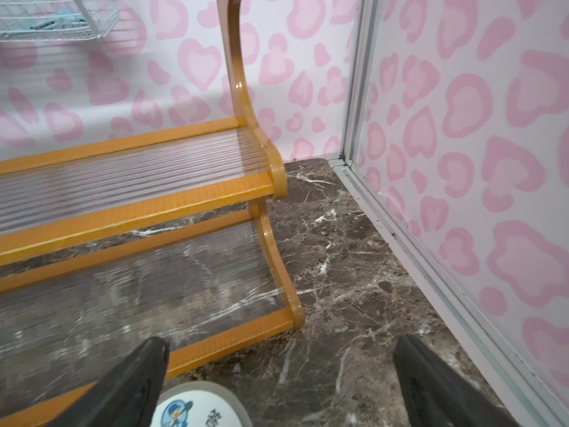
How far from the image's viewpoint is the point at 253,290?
0.301m

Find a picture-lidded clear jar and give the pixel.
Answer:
(197, 406)

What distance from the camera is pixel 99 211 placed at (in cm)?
17.0

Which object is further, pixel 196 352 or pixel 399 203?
pixel 399 203

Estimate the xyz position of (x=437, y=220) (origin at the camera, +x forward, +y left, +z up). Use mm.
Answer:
(384, -241, -10)

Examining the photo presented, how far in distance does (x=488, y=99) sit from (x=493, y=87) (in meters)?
0.011

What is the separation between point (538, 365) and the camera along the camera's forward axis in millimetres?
277

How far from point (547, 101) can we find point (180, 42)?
1.601ft

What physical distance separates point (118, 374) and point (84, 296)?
315mm

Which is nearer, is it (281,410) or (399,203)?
(281,410)

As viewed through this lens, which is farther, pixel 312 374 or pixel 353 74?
pixel 353 74

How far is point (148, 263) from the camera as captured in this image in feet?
1.098

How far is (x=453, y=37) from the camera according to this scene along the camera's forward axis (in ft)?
1.022

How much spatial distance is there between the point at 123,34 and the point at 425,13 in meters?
0.456

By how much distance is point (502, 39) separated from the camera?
0.262 meters

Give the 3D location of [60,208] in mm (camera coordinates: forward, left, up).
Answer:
(185, 178, 4)

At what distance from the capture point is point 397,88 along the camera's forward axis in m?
0.420

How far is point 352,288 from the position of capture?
305 millimetres
